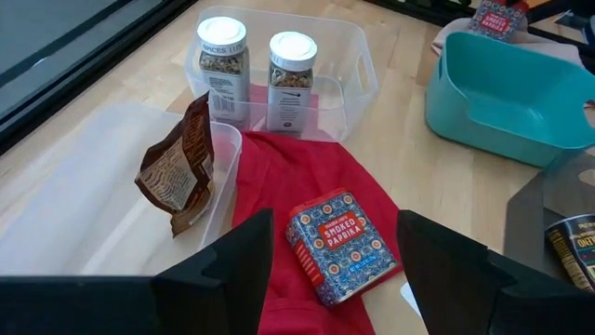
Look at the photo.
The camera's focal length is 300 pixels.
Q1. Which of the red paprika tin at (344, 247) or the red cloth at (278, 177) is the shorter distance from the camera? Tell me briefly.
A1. The closer one is the red paprika tin.

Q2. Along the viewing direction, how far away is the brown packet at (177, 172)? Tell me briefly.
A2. About 22.9 centimetres.

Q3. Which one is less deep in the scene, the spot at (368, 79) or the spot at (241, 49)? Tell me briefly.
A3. The closer one is the spot at (241, 49).

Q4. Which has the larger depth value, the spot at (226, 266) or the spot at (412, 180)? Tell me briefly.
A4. Farther: the spot at (412, 180)

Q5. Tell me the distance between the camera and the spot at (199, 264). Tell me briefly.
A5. Approximately 6.5 centimetres.

